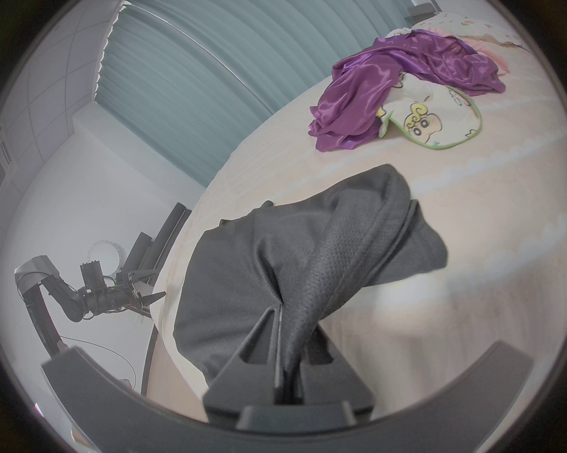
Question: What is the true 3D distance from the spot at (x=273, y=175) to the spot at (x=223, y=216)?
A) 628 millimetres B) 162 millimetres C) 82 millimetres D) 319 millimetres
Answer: B)

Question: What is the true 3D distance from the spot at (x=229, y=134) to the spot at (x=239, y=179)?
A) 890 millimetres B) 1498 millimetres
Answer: B)

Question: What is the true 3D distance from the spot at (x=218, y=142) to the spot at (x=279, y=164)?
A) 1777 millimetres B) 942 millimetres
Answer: A)

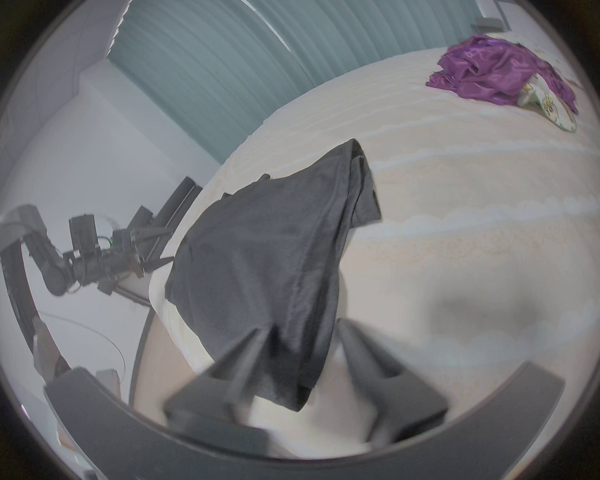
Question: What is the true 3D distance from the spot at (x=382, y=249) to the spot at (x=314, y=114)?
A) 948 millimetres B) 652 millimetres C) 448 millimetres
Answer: C)

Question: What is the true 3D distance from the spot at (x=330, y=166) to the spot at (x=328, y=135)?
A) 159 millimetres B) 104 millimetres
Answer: B)

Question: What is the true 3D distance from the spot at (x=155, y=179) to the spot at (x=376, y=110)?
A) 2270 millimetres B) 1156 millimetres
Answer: A)

